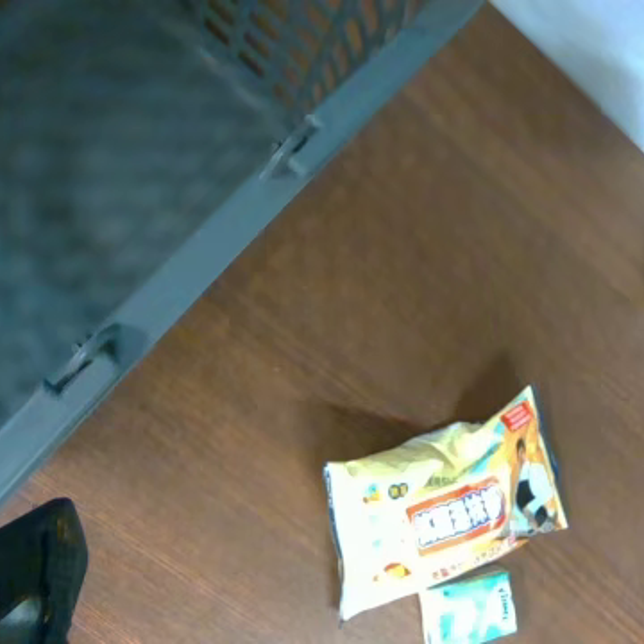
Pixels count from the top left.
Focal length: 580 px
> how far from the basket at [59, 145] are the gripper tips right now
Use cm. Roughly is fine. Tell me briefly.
The separation between the fingertips and the basket at [59, 145] measures 44cm.
